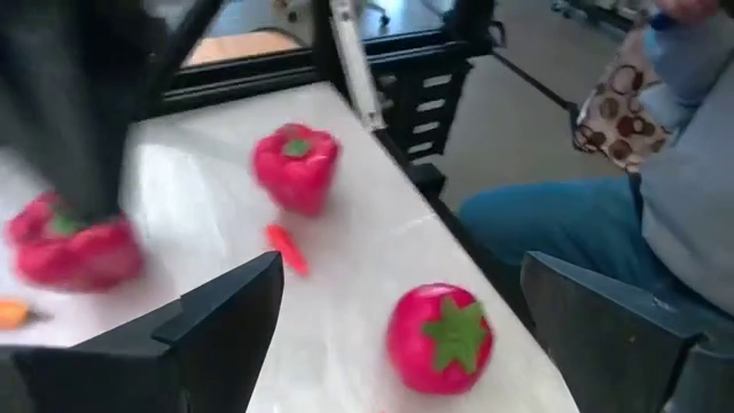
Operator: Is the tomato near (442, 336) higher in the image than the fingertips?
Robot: no
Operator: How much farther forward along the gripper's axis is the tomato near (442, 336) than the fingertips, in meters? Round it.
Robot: 0.07 meters
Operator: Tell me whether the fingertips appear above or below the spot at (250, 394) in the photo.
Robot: above
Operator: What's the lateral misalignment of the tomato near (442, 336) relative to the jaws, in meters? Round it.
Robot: right by 0.03 meters
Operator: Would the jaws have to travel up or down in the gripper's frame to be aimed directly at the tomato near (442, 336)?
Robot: down
